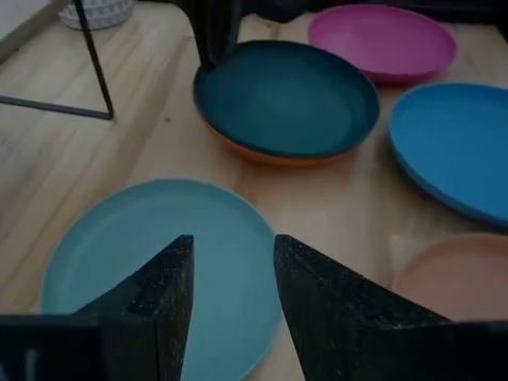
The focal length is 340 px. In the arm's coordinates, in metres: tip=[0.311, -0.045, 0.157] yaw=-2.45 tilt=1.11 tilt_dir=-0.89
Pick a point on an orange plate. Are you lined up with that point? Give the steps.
Orange plate: pixel (274, 160)
Going straight down, the gripper lands: below the image
Gap right in the image ≈ 0.056 m
Gap up in the image ≈ 0.193 m
Image right, in the arm's axes = (cos(yaw), sin(yaw)) = (cos(-2.45), sin(-2.45)) = (-0.770, -0.638)
Image up, in the arm's axes = (-sin(yaw), cos(yaw)) = (0.638, -0.770)
Move = gap right * image right + gap up * image up = 0.056 * (-0.770, -0.638) + 0.193 * (0.638, -0.770) = (0.080, -0.184) m
New position = tip + move = (0.311, -0.045) + (0.080, -0.184) = (0.391, -0.229) m
Distance to move = sqrt(0.080^2 + (-0.184)^2) = 0.201 m
Lined up (within 0.02 m)? 0.201 >= 0.02, so no
